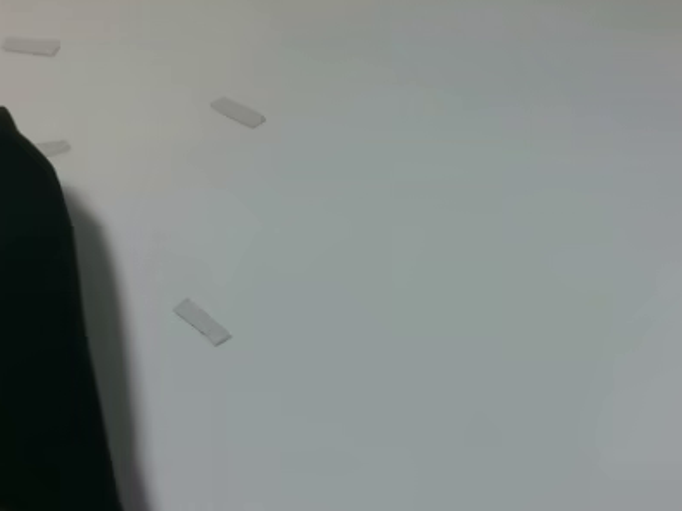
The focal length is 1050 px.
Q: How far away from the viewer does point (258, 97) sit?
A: The camera is 59.2 centimeters from point (258, 97).
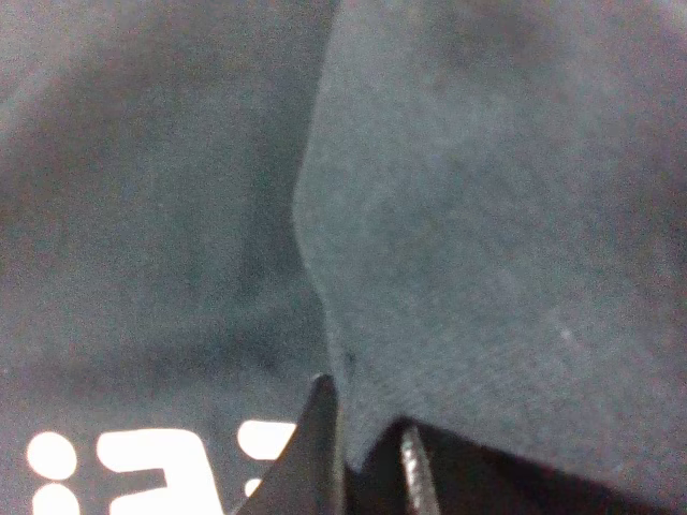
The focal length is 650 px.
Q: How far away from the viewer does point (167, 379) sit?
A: The camera is 16.7 centimeters from point (167, 379).
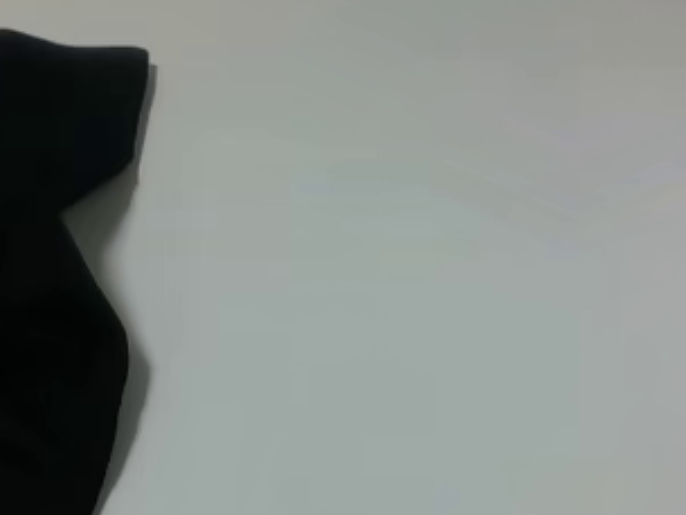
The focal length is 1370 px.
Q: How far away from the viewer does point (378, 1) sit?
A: The camera is 64.4 centimeters from point (378, 1).
